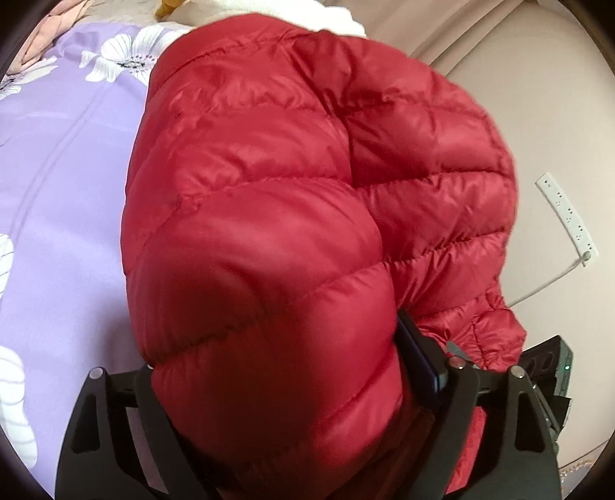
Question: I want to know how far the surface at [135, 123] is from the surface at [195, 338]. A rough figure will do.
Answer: I'd say 21 cm.

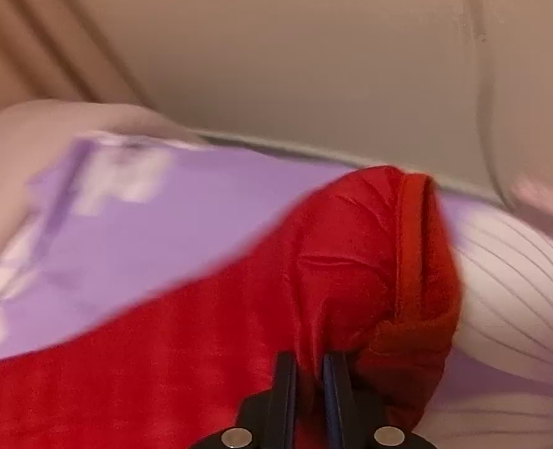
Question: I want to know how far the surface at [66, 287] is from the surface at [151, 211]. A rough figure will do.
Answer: I'd say 12 cm.

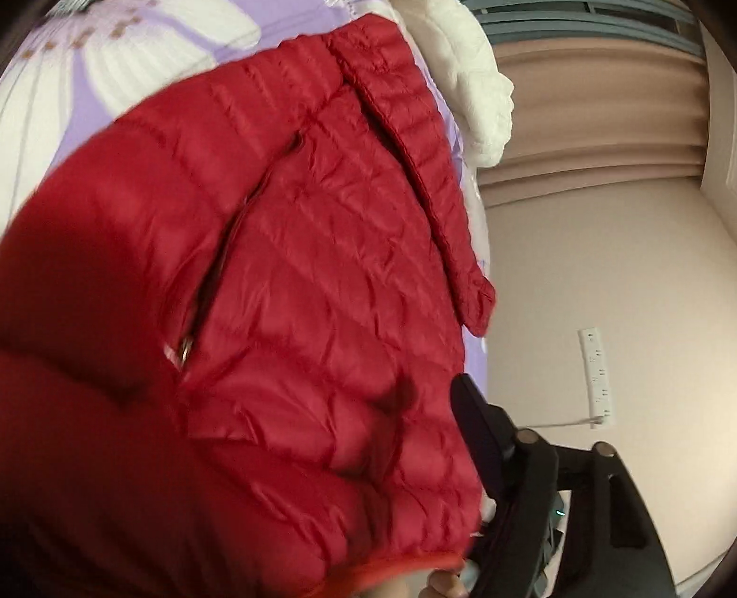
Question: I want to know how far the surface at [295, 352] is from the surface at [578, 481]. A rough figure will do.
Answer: I'd say 11 cm.

